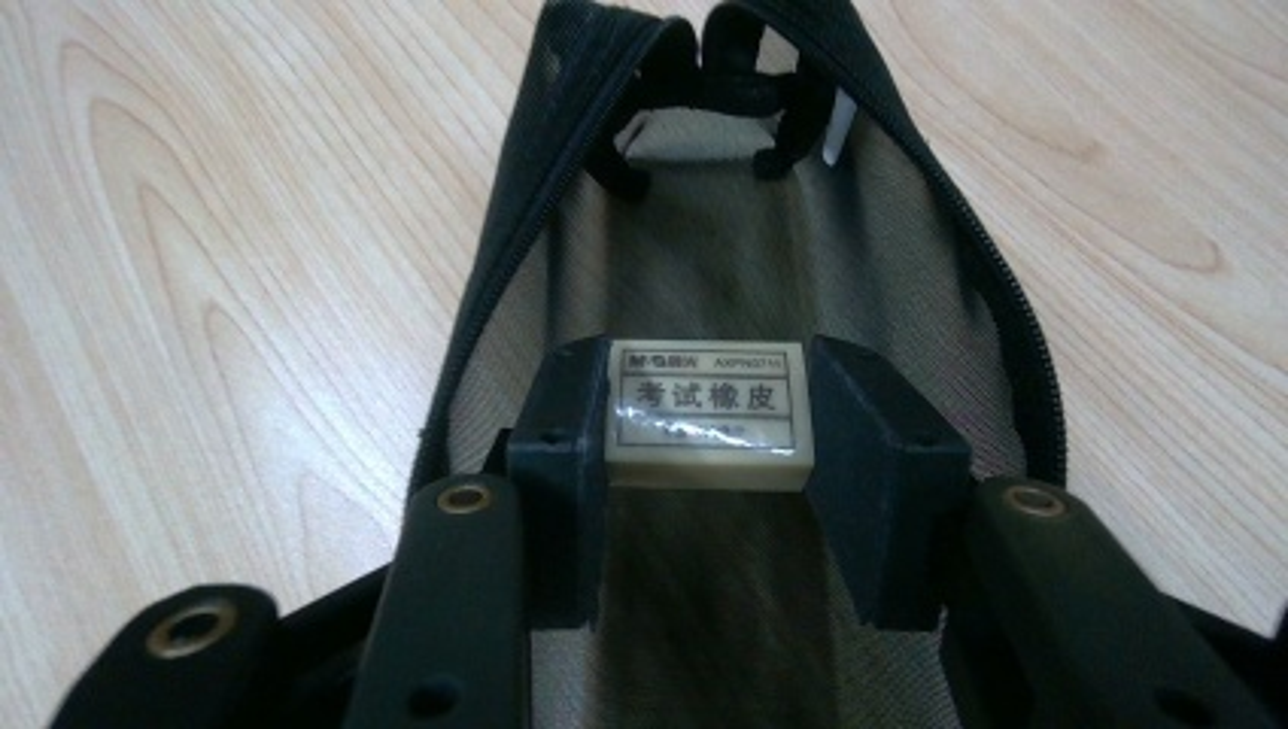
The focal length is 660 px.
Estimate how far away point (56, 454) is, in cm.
17.7
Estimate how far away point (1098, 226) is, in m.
0.175
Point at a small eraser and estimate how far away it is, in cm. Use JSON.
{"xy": [709, 399], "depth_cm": 9.4}
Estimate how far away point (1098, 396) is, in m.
0.162
